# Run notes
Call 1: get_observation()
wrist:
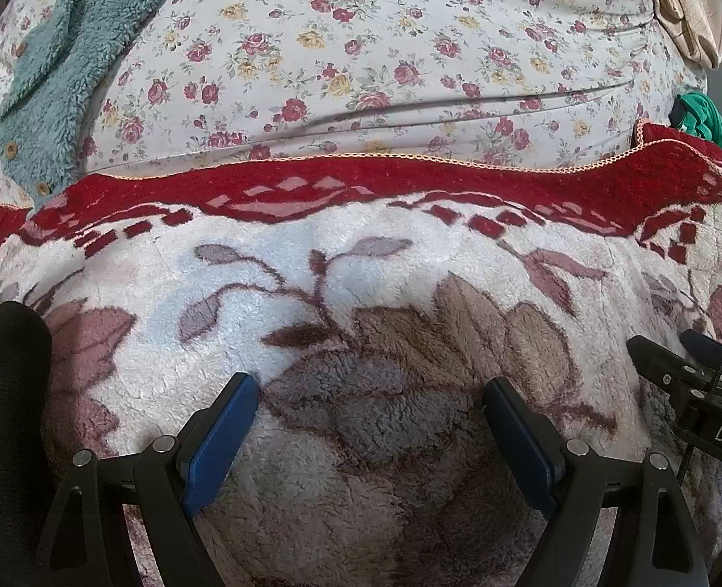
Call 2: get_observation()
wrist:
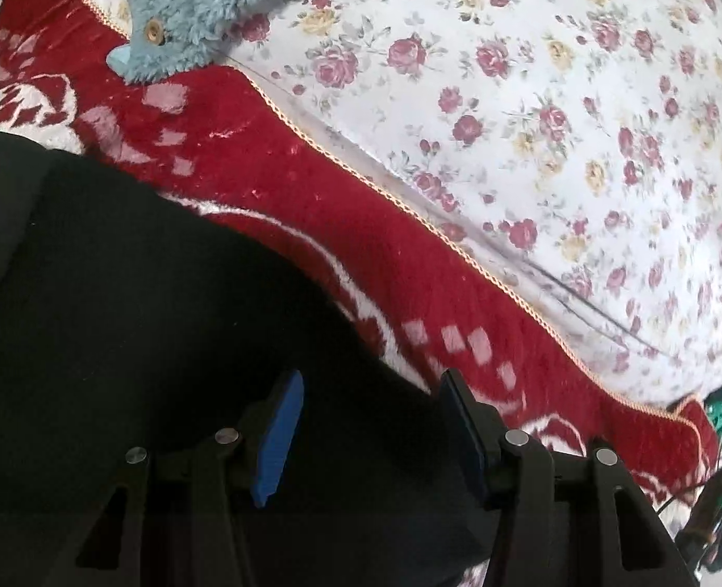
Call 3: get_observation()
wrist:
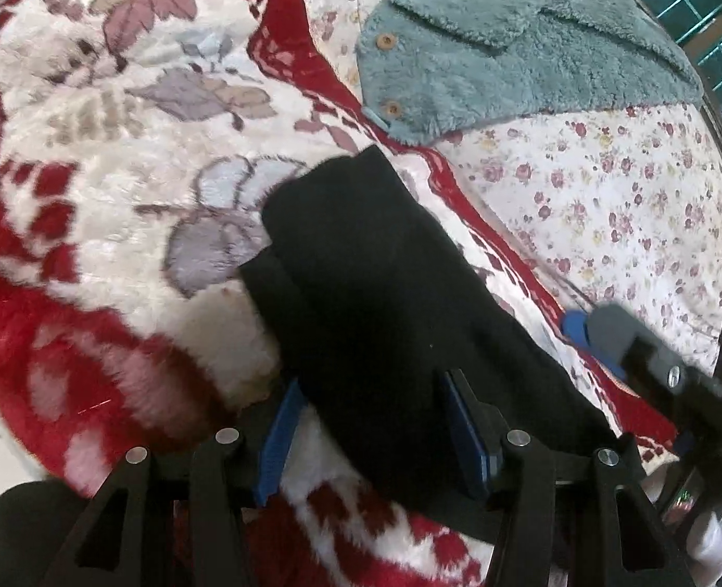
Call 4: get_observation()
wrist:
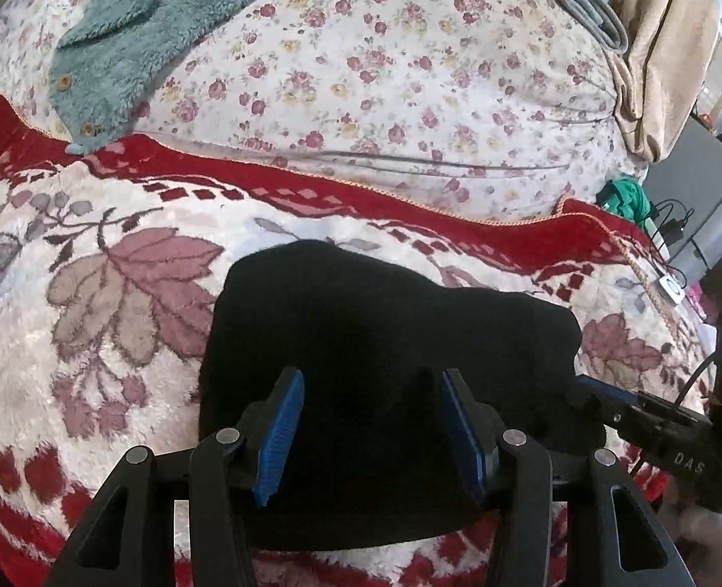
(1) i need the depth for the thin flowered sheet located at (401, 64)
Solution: 15.6 inches.
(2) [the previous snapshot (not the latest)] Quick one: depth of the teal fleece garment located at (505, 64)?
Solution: 13.7 inches.
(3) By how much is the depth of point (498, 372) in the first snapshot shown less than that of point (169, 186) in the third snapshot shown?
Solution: 1.1 inches.
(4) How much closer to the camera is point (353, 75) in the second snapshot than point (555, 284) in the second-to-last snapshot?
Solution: 10.7 inches.
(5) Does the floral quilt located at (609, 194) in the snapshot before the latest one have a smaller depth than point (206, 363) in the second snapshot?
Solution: No.
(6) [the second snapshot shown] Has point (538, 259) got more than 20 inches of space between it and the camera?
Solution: No.
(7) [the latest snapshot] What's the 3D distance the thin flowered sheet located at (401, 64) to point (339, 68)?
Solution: 3.9 inches.
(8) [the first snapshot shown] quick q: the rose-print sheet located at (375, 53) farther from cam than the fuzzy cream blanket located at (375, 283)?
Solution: Yes.
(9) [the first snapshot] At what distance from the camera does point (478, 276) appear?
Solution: 6.2 inches.
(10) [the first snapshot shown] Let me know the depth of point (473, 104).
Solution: 10.9 inches.
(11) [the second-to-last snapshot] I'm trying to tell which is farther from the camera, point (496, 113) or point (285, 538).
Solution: Point (496, 113).
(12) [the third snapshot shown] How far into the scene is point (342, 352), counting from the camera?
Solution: 5.0 inches.
